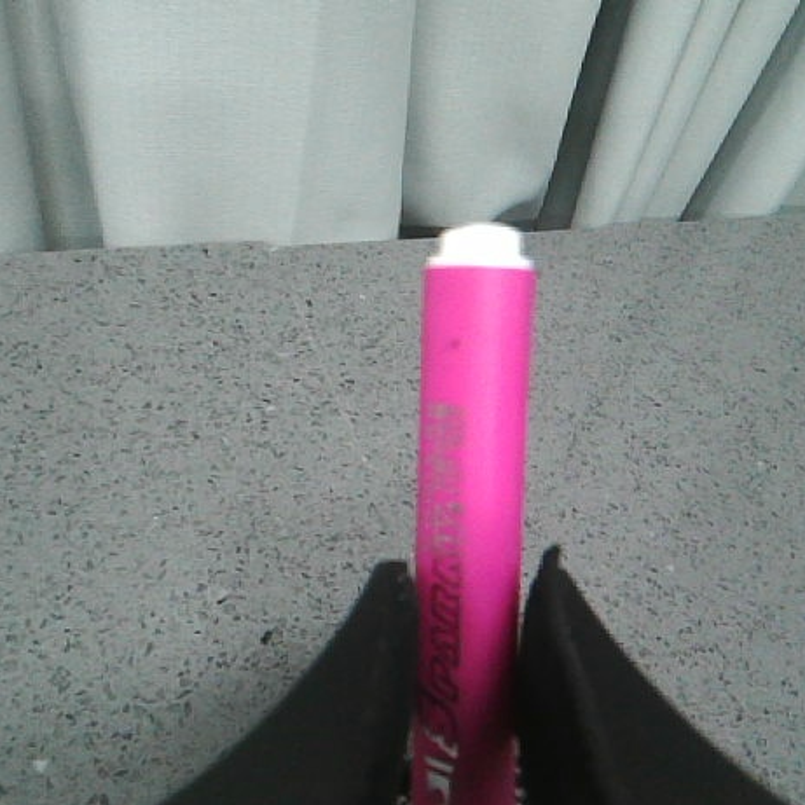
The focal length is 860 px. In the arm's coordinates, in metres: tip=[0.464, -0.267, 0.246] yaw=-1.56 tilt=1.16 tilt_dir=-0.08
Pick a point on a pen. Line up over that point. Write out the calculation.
Pen: at (474, 507)
Where the gripper would land: (471, 629)
Gap right in the picture ≈ -0.006 m
Gap up in the picture ≈ 0.002 m
Picture right, in the arm's axes = (cos(yaw), sin(yaw)) = (cos(-1.56), sin(-1.56)) = (0.011, -1.000)
Picture up, in the arm's axes = (-sin(yaw), cos(yaw)) = (1.000, 0.011)
Move = gap right · picture right + gap up · picture up = -0.006 · (0.011, -1.000) + 0.002 · (1.000, 0.011) = (0.002, 0.006) m
Target = tip + move = (0.464, -0.267) + (0.002, 0.006) = (0.466, -0.261) m
Distance to move = √(0.002² + 0.006²) = 0.006 m
Lined up before moving (within 0.02 m)? 0.006 < 0.02, so yes
